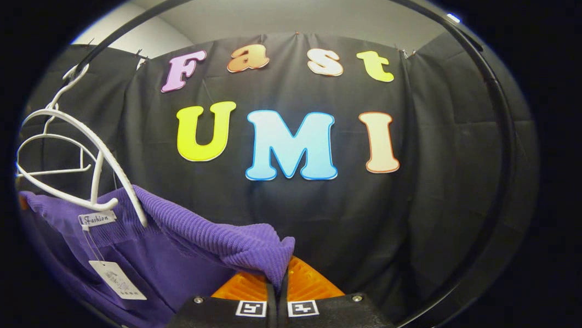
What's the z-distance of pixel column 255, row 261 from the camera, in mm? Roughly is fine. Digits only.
90
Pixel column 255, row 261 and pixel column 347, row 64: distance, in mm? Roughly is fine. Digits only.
991
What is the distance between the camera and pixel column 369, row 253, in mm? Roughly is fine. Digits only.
702
